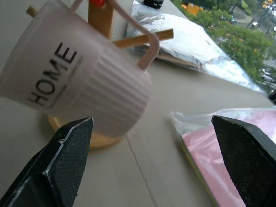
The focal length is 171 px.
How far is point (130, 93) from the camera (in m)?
0.15
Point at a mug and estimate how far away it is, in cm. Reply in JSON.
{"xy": [69, 82], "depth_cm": 12.0}
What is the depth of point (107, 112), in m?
0.15
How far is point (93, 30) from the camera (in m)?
0.13
